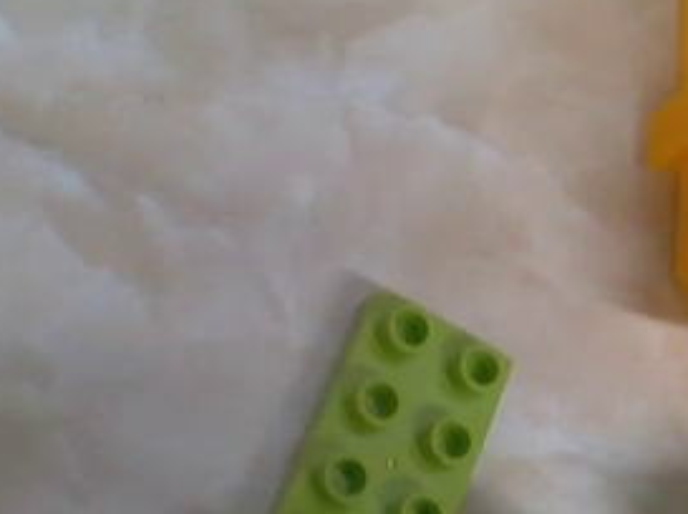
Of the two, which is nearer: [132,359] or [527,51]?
[132,359]

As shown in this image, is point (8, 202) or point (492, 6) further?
point (492, 6)

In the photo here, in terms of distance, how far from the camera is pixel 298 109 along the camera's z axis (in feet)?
0.71

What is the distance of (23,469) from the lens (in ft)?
0.56

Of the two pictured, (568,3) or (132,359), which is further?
(568,3)

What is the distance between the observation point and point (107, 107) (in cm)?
20.1

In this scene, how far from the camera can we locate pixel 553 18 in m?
0.25

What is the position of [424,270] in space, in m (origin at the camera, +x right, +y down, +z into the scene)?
(0.017, 0.003, 0.213)

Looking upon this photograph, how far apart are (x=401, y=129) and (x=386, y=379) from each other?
2.48 inches

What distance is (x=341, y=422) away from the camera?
7.24 inches

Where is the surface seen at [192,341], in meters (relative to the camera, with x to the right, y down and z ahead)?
(-0.029, 0.016, 0.190)

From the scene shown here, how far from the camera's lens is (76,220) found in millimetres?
190

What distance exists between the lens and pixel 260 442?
0.614 ft

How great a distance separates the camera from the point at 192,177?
20.2 centimetres

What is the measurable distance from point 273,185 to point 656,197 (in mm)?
93

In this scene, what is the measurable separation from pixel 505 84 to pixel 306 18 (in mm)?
48

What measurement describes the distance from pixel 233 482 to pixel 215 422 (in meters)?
0.01
